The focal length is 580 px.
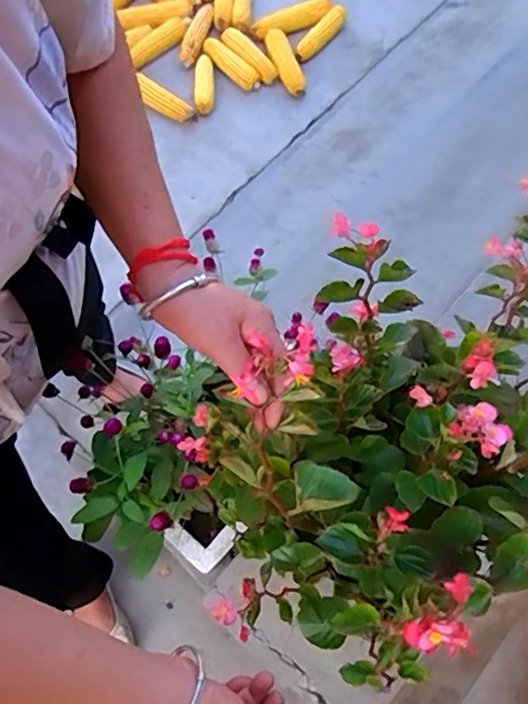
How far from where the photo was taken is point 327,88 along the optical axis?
1.66 m

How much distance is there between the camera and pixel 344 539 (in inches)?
19.33

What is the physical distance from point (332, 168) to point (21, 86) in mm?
1390

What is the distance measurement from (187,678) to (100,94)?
1.338 ft

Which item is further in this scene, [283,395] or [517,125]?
[517,125]

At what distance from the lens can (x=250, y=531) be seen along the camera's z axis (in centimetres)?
58.7

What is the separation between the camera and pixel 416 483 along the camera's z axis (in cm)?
50.7

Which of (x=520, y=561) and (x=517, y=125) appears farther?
(x=517, y=125)

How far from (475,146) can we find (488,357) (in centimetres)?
113.1

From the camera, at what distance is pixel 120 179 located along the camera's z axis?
1.329 feet

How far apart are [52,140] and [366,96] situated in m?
1.56

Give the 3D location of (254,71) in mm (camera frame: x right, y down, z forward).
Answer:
(-25, -788, 1635)

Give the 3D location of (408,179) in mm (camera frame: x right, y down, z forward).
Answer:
(358, -427, 1438)

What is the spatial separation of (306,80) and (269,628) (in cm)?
140.9

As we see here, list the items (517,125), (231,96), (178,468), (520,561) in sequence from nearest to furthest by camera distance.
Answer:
(520,561)
(178,468)
(517,125)
(231,96)

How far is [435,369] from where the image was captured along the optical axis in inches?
21.17

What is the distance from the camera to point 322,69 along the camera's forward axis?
167.7 cm

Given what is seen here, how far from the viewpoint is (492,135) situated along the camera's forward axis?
140.9 cm

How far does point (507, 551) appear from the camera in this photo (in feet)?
1.48

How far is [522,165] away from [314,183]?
502 mm

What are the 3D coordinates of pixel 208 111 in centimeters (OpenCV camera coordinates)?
(-15.5, -67.6, 163.5)

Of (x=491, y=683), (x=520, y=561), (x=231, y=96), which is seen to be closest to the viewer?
(x=520, y=561)

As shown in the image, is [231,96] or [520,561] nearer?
[520,561]
